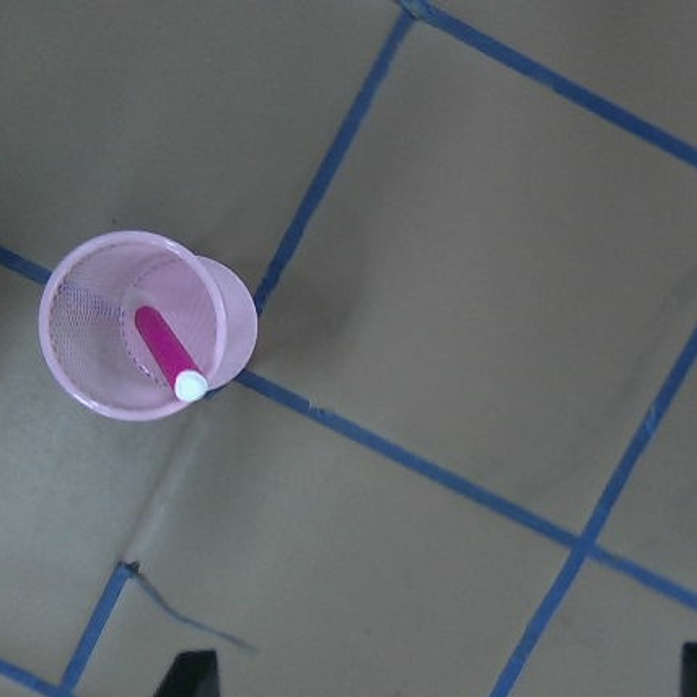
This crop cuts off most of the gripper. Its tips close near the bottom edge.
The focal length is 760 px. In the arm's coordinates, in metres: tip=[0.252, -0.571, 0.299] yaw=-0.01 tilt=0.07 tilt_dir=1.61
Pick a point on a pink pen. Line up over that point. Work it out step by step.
Pink pen: pixel (188, 383)
Where the gripper would land: (412, 463)
Error right in the picture ≈ -0.103 m
Error up in the picture ≈ 0.056 m
Picture right, in the arm's axes = (cos(yaw), sin(yaw)) = (cos(-0.01), sin(-0.01)) = (1.000, -0.010)
Picture up, in the arm's axes = (-sin(yaw), cos(yaw)) = (0.010, 1.000)
Move = error right × picture right + error up × picture up = -0.103 × (1.000, -0.010) + 0.056 × (0.010, 1.000) = (-0.102, 0.057) m
New position = tip + move = (0.252, -0.571) + (-0.102, 0.057) = (0.150, -0.514) m
Length of the move = √((-0.102)² + 0.057²) = 0.117 m
Lined up before moving (within 0.02 m)? 0.117 ≥ 0.02, so no
